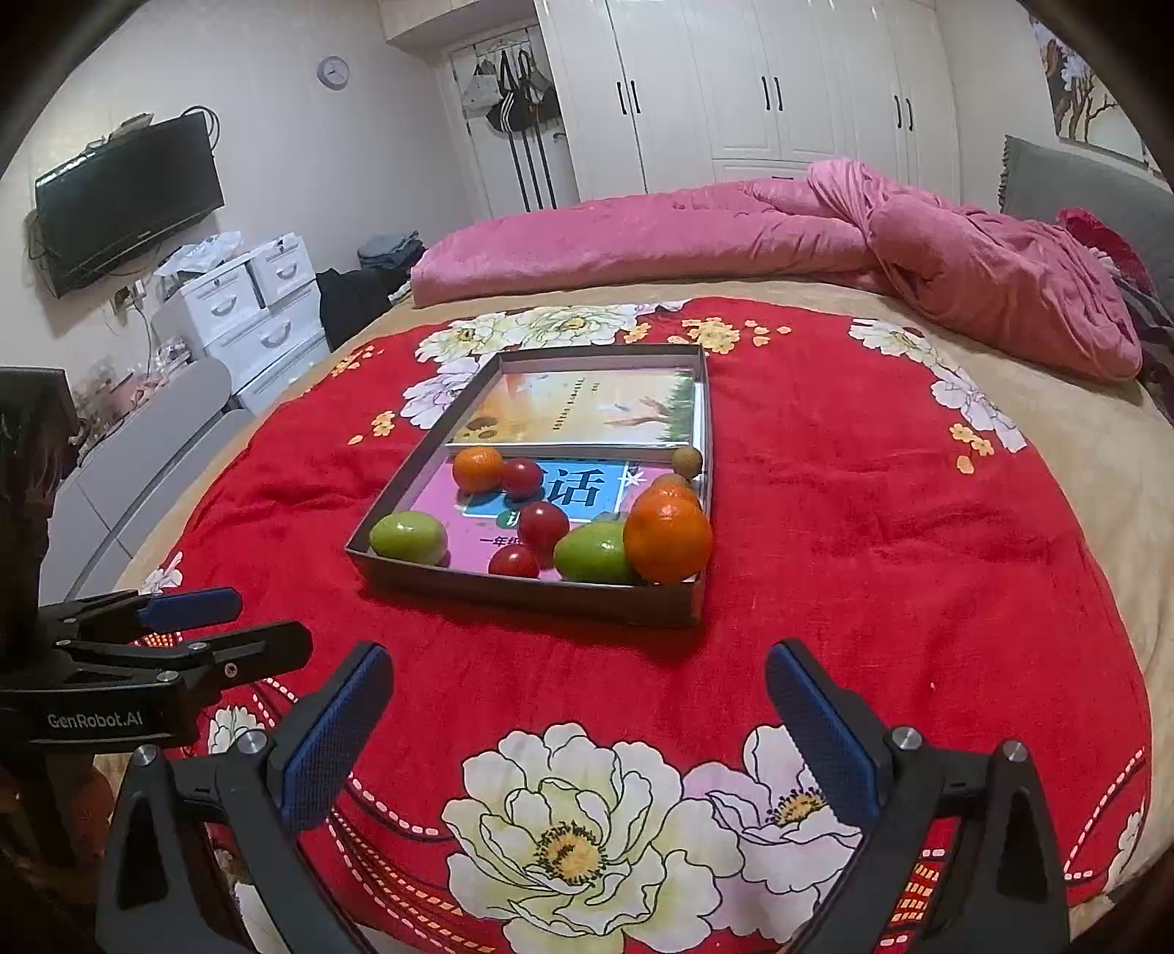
If the orange at (666, 531) were in the middle of the frame, which direction, right or left, would the camera turn to put the green fruit at (409, 534) there instead?

left

To separate the green fruit at (409, 534) from the orange at (666, 531) by inserting the gripper between them, on which side of the orange at (666, 531) does it enter in the image, left or right?

left

